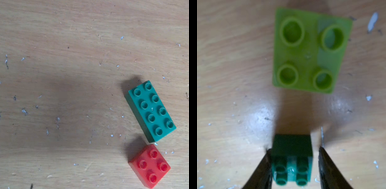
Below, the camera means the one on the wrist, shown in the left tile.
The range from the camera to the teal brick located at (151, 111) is 8 inches.
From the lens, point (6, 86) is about 8 inches away.
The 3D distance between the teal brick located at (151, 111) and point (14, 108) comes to 6 inches.
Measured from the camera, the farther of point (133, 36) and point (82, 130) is point (133, 36).
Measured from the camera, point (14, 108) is 8 inches away.
